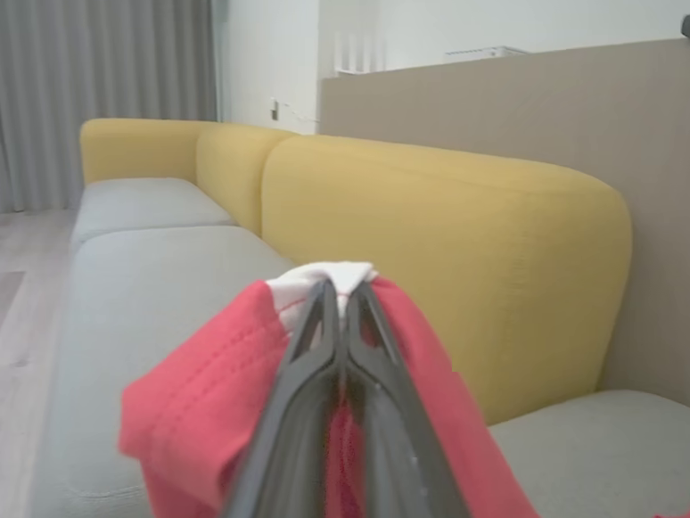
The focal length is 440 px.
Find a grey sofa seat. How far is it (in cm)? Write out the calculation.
Pixel: (126, 203)
Edges: (78, 217), (207, 196)
Size in pixels = √((207 − 78)² + (217 − 196)²) = 131 px
Actual size ≈ 56.1 cm
Distance from the camera = focal length × actual size ÷ size in pixels = 440 × 56.1 ÷ 131 = 188.4 cm
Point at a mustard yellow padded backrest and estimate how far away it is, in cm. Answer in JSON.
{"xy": [494, 233], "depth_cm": 65.1}
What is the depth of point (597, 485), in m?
0.458
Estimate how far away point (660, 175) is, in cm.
71.1
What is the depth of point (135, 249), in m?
1.196
